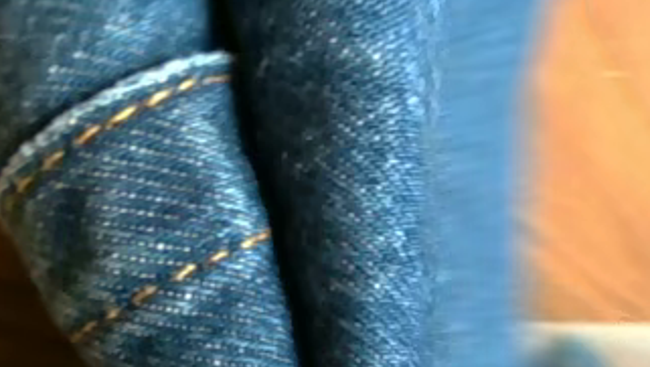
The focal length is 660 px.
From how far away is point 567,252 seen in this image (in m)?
0.417

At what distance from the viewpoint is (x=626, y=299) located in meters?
0.513

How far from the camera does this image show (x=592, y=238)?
45.2 cm

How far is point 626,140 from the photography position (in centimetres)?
51.5

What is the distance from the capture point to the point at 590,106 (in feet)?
1.493

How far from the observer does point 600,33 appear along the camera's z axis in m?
0.470
